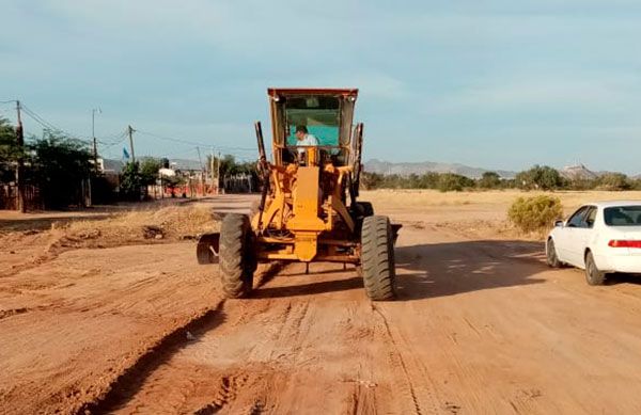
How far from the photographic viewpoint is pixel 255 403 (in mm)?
6324

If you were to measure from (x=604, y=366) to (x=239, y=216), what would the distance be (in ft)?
21.3

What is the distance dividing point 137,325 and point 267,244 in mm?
3484

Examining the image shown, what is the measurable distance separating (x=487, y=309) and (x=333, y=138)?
4661 mm

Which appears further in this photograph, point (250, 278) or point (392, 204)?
point (392, 204)

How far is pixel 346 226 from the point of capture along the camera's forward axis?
12734mm

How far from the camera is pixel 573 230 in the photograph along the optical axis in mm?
14984

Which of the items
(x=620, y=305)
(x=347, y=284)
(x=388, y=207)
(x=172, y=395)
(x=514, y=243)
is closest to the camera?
(x=172, y=395)

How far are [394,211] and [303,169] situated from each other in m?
38.7

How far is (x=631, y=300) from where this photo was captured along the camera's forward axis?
11.9 meters

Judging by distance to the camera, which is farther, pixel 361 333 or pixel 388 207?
pixel 388 207

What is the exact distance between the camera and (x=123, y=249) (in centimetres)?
2083

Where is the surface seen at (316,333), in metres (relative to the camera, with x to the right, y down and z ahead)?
(-0.05, 1.58, 9.32)

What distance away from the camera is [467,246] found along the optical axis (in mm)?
22172

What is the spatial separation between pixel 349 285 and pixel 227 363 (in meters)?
6.09

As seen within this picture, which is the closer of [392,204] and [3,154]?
[3,154]

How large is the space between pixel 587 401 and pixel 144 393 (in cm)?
385

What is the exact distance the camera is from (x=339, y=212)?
40.6ft

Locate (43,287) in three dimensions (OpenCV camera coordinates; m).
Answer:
(-4.88, 1.41, 13.12)

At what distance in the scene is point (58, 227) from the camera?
28.2 m

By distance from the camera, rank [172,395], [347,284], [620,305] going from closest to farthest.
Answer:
[172,395]
[620,305]
[347,284]

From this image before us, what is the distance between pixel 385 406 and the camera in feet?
20.6

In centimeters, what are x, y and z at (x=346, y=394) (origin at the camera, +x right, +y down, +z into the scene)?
(23, 166, 664)
